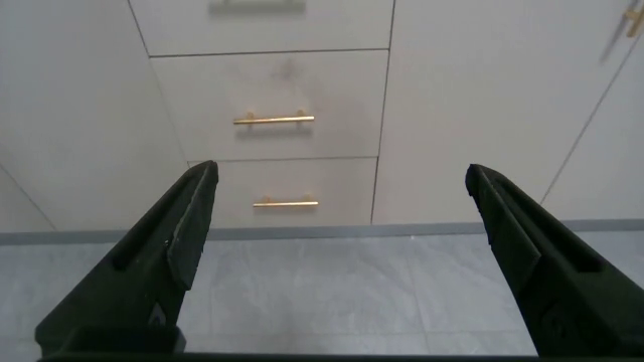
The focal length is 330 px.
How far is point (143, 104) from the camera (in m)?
0.555
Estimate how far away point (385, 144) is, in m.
0.607
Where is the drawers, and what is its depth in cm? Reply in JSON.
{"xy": [272, 101], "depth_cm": 54.7}
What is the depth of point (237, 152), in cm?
62.6
